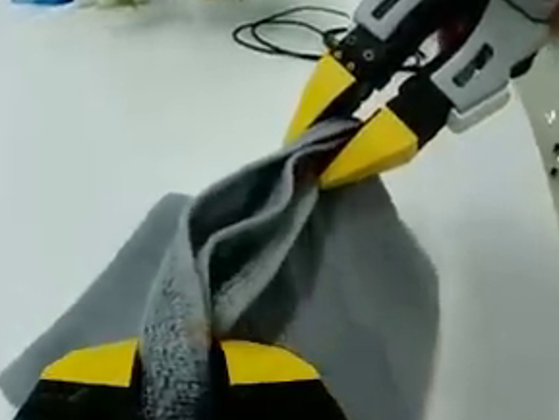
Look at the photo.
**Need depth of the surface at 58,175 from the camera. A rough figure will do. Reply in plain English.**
Roughly 30 centimeters.

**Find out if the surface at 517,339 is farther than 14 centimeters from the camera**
Yep

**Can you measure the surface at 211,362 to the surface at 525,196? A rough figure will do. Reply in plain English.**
That's roughly 40 centimeters.

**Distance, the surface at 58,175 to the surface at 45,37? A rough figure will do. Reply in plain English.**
~37 centimeters

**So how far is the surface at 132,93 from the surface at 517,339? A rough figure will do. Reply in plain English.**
~44 centimeters

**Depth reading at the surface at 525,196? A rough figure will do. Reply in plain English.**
The depth is 39 centimeters.

